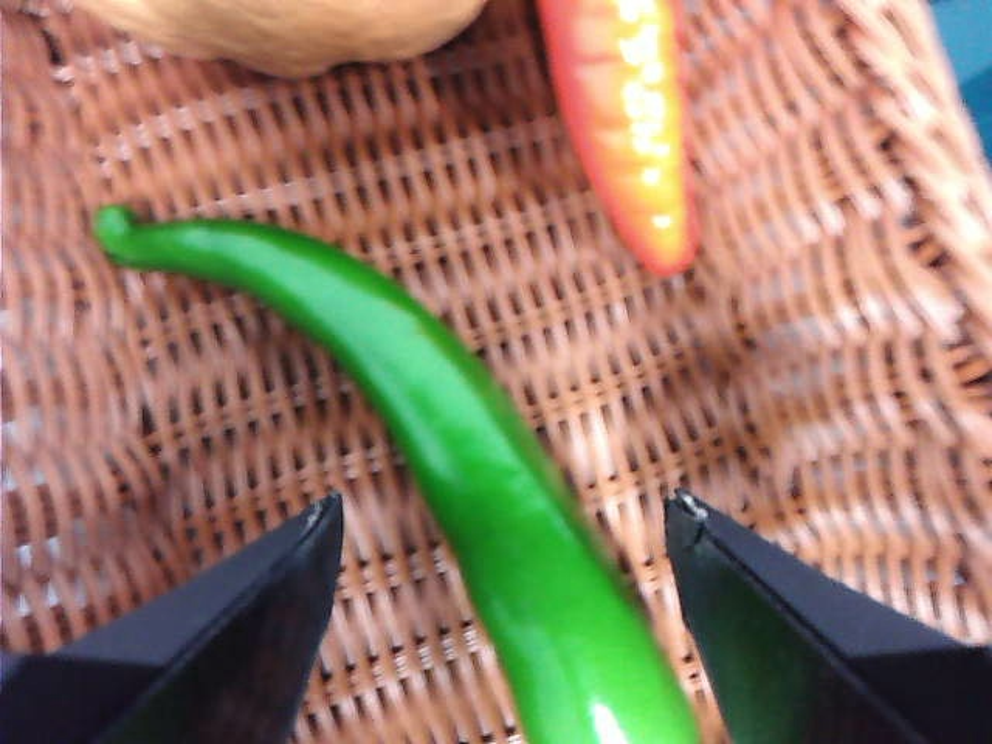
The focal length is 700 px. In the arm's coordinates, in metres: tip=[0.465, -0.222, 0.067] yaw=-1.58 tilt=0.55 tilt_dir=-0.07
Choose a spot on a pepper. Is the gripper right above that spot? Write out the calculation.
Pepper: at (451, 458)
Spot straight below the gripper: (511, 539)
Gap right in the image ≈ -0.011 m
Gap up in the image ≈ 0.016 m
Image right, in the arm's axes = (cos(yaw), sin(yaw)) = (cos(-1.58), sin(-1.58)) = (-0.009, -1.000)
Image up, in the arm's axes = (-sin(yaw), cos(yaw)) = (1.000, -0.009)
Move = gap right × image right + gap up × image up = -0.011 × (-0.009, -1.000) + 0.016 × (1.000, -0.009) = (0.016, 0.011) m
Goal = tip + move = (0.465, -0.222) + (0.016, 0.011) = (0.481, -0.211) m
Distance to move = √(0.016² + 0.011²) = 0.019 m
Lined up (within 0.02 m)? 0.019 < 0.02, so yes
